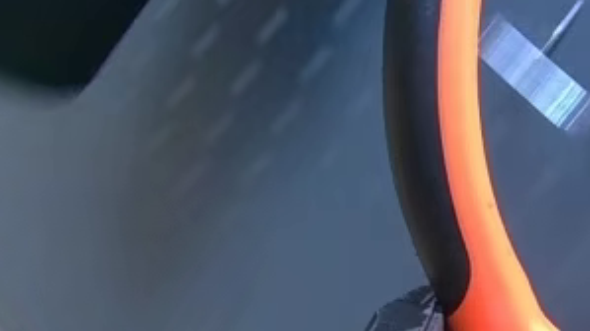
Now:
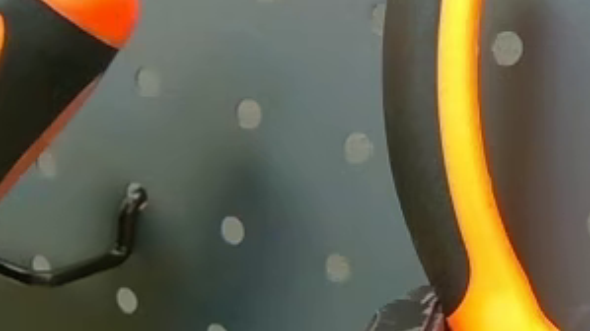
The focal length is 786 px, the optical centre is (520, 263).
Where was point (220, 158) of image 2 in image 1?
out of view
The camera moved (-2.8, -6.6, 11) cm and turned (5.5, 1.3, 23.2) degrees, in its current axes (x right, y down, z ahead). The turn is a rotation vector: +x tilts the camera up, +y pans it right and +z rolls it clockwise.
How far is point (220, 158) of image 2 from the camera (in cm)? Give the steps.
In image 1: out of view, so can't triangulate
Estimated depth ≈ 17.0 cm
